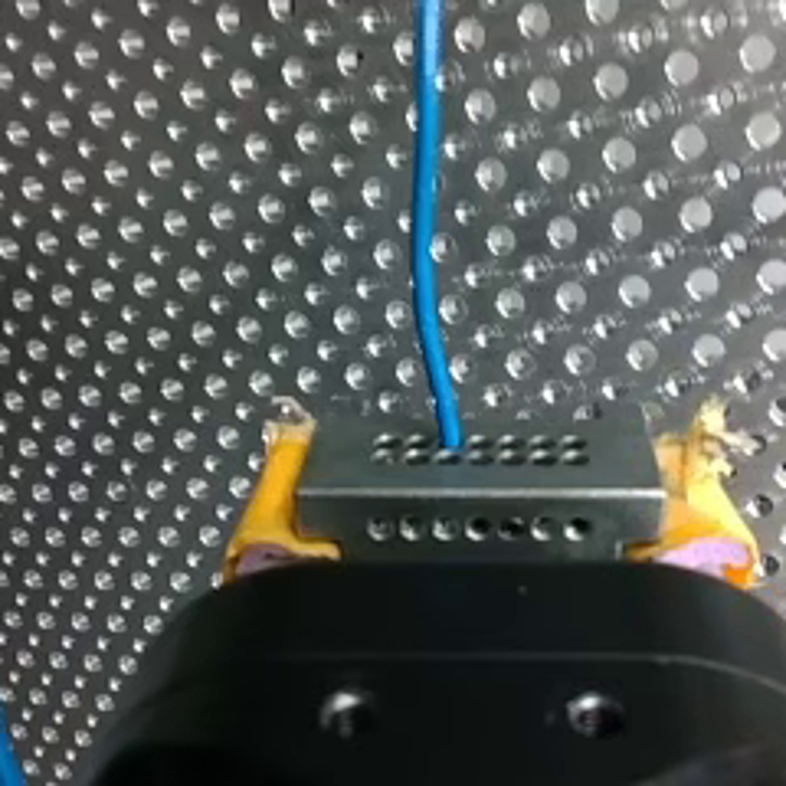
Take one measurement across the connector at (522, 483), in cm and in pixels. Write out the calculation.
True span ~ 4.1 cm
Endpoints: (296, 483), (659, 483)
Span in pixels = 659 - 296 = 363 px
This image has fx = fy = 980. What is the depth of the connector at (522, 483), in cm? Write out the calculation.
Depth = focal length * true span / span in pixels = 980 * 4.1 / 363 = 11.1 cm
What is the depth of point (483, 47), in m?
0.288
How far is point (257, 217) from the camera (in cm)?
33.3
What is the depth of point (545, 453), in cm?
11.6
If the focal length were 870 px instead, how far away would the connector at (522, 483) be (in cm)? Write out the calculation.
Depth = focal length * true span / span in pixels = 870 * 4.1 / 363 = 9.8 cm
